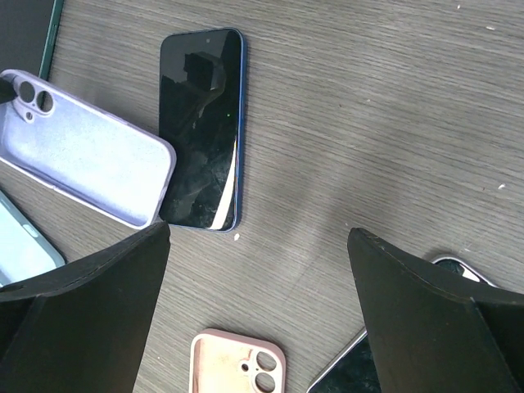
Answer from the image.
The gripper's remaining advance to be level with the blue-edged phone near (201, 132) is 108 mm.
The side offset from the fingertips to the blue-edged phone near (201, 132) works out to 44 mm to the left.
